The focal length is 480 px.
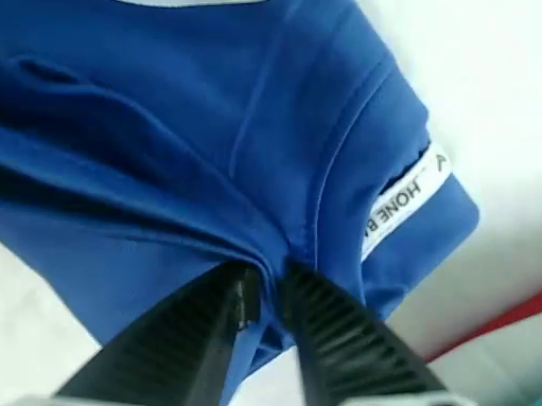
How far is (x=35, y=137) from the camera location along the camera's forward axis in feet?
0.462

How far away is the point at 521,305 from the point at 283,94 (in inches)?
4.64

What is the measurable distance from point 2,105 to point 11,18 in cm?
2.4

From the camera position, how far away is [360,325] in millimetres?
101

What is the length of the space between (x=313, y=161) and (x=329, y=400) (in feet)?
0.236

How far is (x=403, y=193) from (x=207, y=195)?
5.7 centimetres

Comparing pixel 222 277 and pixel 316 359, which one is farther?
pixel 222 277

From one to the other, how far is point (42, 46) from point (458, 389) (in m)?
0.162

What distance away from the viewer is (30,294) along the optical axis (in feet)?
0.559

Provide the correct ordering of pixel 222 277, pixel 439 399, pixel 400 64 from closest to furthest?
1. pixel 439 399
2. pixel 222 277
3. pixel 400 64

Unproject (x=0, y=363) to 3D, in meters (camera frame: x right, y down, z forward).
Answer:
(-0.100, 0.059, 0.180)

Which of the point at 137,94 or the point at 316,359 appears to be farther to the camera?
the point at 137,94

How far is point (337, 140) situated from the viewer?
13.2cm

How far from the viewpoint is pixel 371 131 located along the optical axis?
0.130 meters

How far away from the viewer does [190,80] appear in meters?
0.135

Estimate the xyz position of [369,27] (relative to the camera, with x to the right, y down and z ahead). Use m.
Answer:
(0.026, -0.047, 0.128)

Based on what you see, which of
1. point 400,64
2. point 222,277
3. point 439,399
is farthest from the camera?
point 400,64

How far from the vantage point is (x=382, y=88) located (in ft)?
0.421

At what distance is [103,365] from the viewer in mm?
89

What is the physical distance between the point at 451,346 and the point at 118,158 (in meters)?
0.138

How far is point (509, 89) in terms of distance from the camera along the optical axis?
0.485 ft

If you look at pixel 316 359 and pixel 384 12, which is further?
pixel 384 12

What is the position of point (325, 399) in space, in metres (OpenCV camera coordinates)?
(0.009, 0.033, 0.081)
